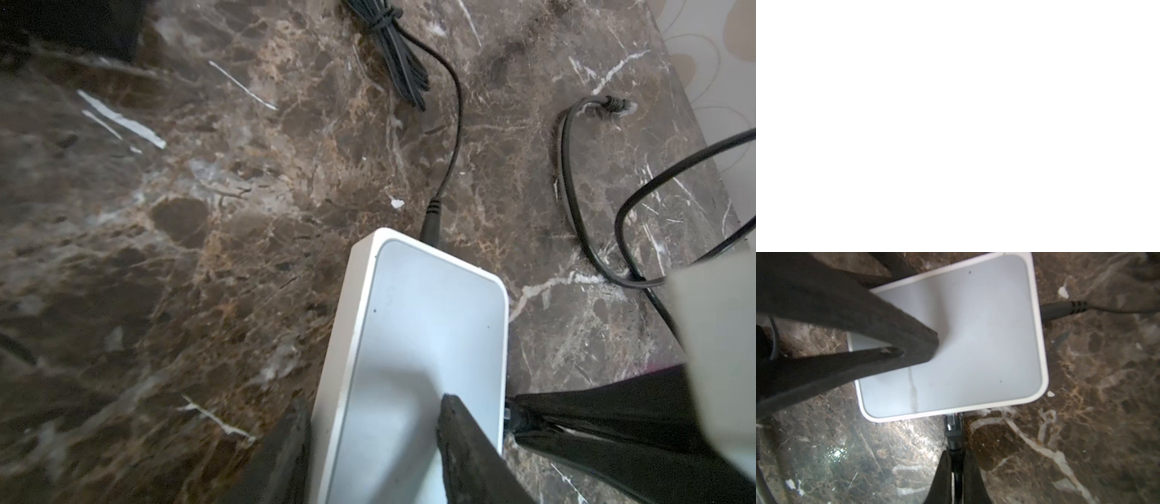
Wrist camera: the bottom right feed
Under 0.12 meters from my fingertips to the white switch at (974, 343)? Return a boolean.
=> True
